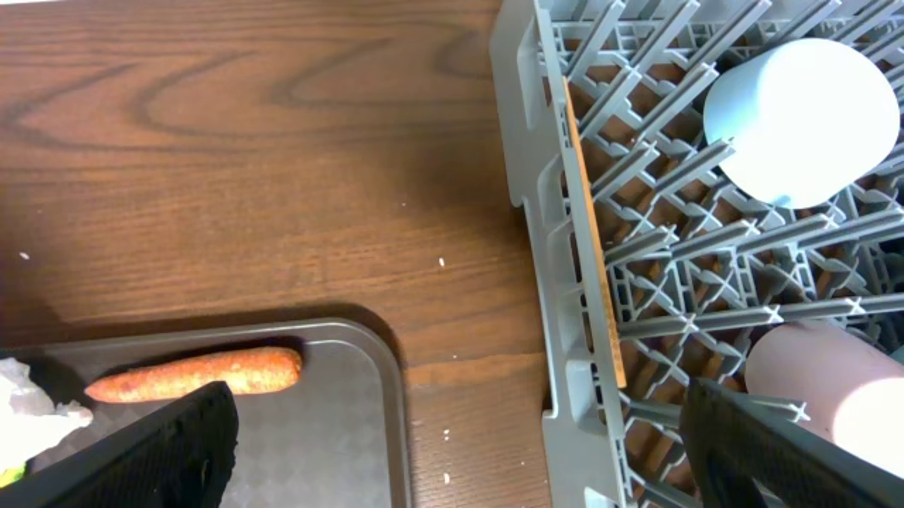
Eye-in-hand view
Operator: How far across, left or right, is the white cup @ <801, 105> from the jaws?
A) left: 22.2 centimeters
B) right: 22.2 centimeters
Robot: B
Operator: Would the grey rack @ <729, 265> remain out ahead of the end effector after it moves 40 centimeters forward?
A) No
B) Yes
Robot: A
Operator: need to line the fingers up with the grey rack @ <729, 265>, which way, left or right?
A) left
B) right
Robot: B
